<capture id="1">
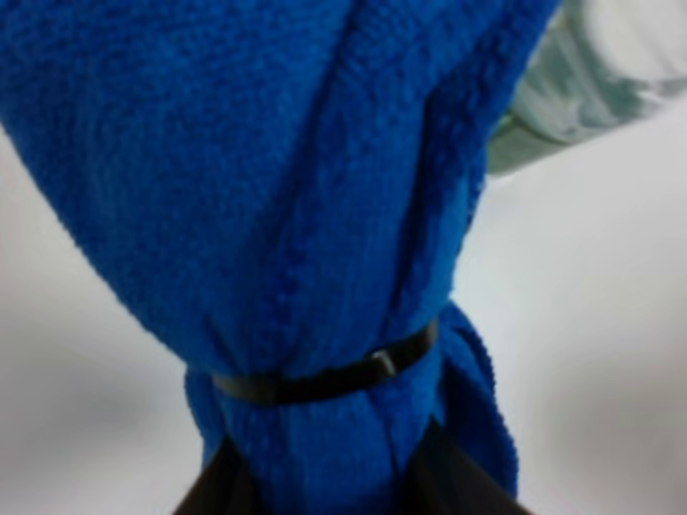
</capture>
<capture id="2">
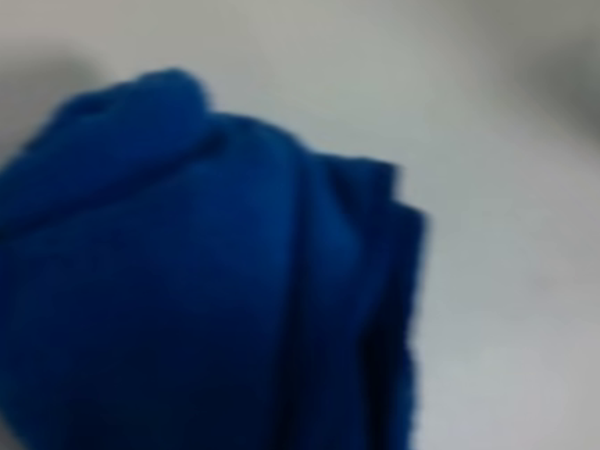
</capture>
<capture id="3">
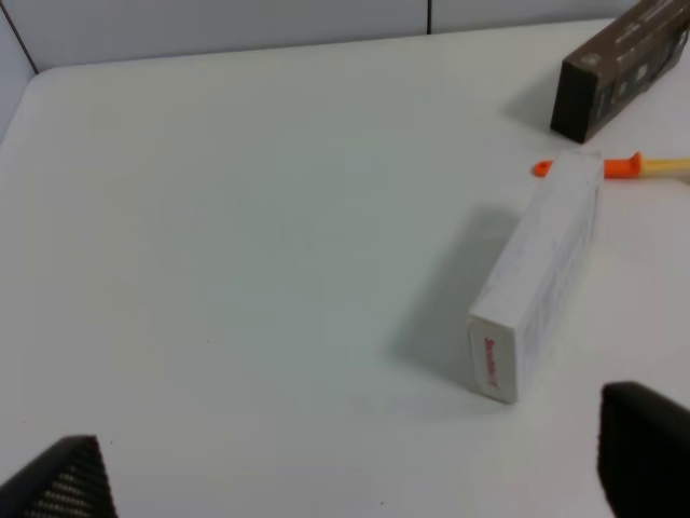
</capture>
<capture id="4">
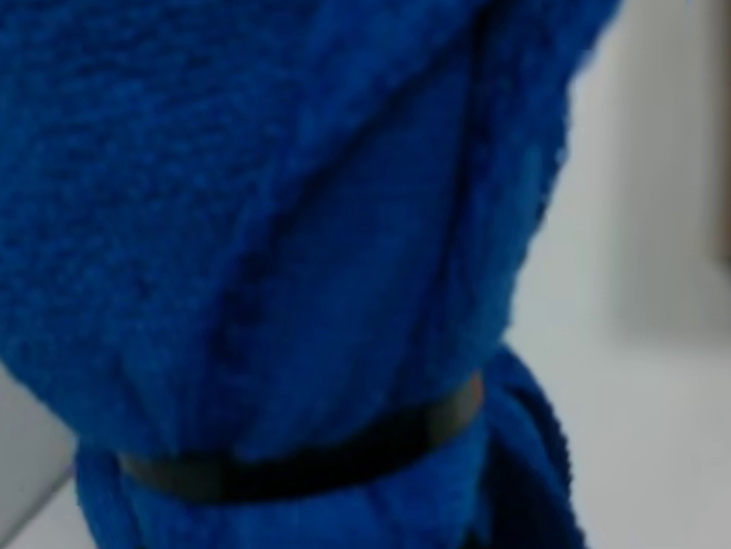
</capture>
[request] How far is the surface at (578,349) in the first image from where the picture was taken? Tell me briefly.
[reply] I'd estimate 0.304 metres.
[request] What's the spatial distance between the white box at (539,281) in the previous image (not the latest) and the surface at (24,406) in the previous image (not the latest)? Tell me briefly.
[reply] That's roughly 0.337 metres.
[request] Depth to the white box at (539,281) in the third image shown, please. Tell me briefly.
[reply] Depth: 0.359 metres.
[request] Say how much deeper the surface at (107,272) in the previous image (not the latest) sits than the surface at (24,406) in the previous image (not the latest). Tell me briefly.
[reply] Around 0.071 metres deeper.
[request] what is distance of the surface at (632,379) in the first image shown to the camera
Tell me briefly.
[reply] That's 0.309 metres.
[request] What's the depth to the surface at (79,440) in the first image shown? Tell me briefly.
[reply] Close to 0.251 metres.
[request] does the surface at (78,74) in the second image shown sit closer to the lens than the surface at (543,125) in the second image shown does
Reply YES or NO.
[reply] YES
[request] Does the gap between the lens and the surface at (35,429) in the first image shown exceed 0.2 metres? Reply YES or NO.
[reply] YES
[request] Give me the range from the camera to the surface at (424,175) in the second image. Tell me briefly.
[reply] 0.194 metres.
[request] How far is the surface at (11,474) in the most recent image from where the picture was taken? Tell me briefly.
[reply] It's 0.441 metres away.
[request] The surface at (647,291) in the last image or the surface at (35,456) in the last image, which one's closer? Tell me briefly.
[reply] The surface at (647,291) in the last image, I think.
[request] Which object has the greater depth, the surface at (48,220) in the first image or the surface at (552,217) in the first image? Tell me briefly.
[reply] The surface at (552,217) in the first image sits farther back.
